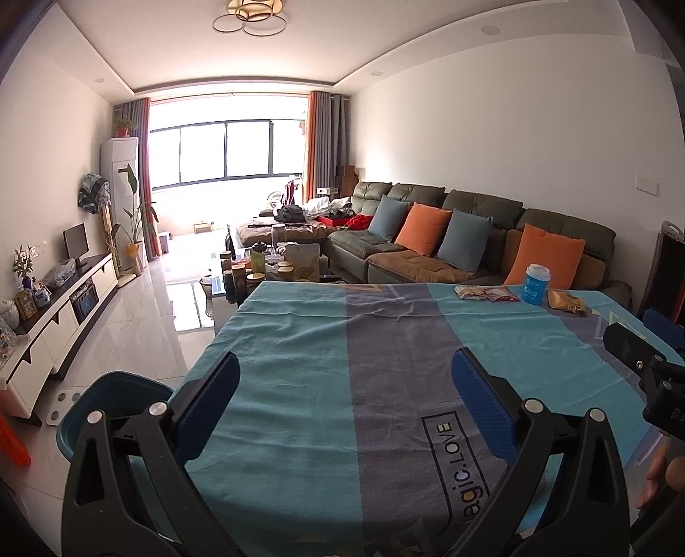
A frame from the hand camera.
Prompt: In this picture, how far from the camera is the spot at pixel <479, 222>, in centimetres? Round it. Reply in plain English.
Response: Seen from the camera, the spot at pixel <479, 222> lies at a depth of 151 centimetres.

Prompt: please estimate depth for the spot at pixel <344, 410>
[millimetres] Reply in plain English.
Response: The spot at pixel <344, 410> is at a depth of 245 millimetres.

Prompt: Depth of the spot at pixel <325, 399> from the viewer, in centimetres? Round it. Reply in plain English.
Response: The camera is separated from the spot at pixel <325, 399> by 26 centimetres.

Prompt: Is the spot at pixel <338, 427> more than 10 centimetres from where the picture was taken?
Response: Yes

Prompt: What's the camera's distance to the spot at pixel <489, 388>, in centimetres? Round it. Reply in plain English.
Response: The spot at pixel <489, 388> appears at a camera distance of 8 centimetres.

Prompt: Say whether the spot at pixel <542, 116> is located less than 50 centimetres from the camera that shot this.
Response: No

